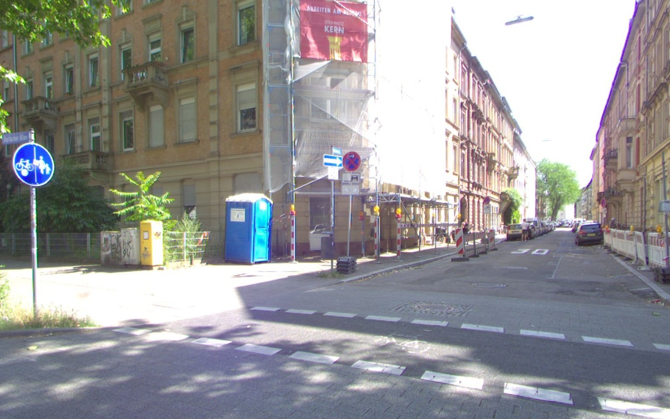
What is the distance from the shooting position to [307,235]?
58.6 feet

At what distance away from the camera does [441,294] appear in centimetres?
919

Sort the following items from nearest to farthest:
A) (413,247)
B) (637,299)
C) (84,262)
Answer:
(637,299)
(84,262)
(413,247)

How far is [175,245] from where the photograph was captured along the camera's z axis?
50.0 ft

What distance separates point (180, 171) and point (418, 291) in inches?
576

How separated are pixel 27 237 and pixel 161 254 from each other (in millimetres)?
9401

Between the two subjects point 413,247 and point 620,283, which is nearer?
point 620,283

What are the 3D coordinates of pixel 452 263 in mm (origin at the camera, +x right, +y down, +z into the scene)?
(4595, 2063, 17446)

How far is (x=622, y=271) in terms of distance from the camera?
567 inches

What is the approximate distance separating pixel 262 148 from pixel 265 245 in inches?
199

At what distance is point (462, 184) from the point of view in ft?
122

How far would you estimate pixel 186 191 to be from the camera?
2054 centimetres

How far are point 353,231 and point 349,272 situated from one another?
5.91 meters

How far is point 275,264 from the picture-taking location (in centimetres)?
1446

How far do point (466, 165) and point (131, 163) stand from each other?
89.2 feet

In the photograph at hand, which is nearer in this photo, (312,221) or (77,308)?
(77,308)

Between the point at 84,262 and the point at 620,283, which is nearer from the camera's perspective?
the point at 620,283

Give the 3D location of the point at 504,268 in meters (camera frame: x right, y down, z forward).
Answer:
(5.64, 1.93, 14.95)

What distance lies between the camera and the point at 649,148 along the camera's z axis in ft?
97.1

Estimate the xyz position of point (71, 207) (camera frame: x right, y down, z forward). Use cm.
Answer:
(-976, -6, 1541)

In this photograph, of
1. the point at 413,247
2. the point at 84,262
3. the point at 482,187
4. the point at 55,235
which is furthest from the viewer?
the point at 482,187

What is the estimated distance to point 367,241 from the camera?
19.0 metres

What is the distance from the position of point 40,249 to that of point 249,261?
8.35 metres
